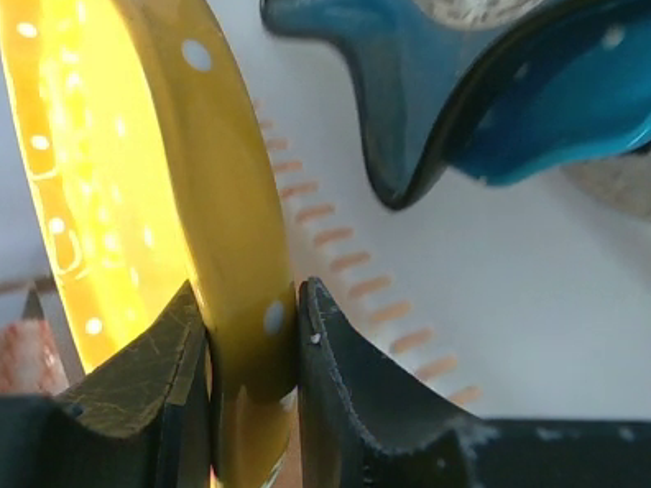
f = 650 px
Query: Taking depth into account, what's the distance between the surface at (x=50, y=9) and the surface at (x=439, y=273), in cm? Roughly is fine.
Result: 17 centimeters
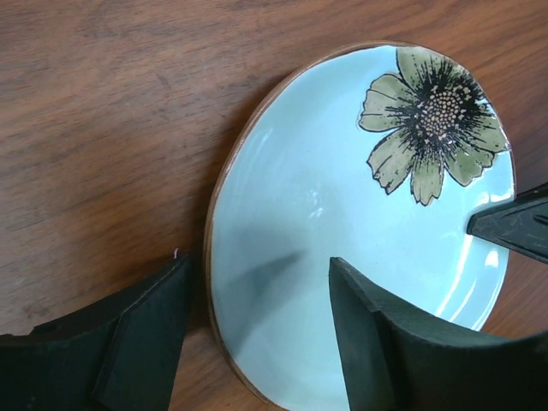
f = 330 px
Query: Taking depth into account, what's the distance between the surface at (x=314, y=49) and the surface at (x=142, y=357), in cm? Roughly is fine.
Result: 15 centimeters
